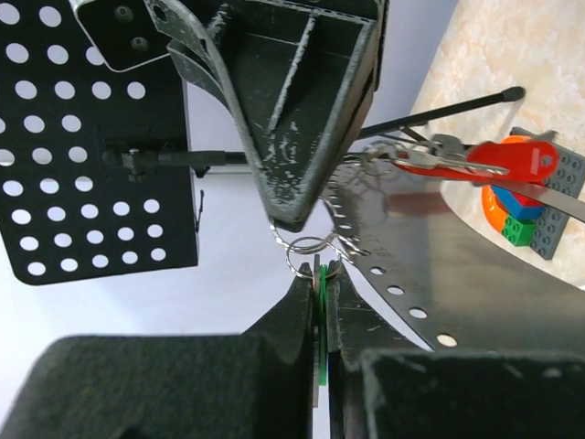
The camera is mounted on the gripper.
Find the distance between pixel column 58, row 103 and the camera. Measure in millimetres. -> ~539 mm
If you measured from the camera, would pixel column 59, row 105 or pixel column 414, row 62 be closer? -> pixel column 59, row 105
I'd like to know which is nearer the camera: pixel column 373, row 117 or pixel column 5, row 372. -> pixel column 5, row 372
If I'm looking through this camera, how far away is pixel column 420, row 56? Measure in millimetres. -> ~745 mm
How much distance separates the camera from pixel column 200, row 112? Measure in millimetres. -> ~806 mm
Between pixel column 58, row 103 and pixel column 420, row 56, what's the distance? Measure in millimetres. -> ~613 mm
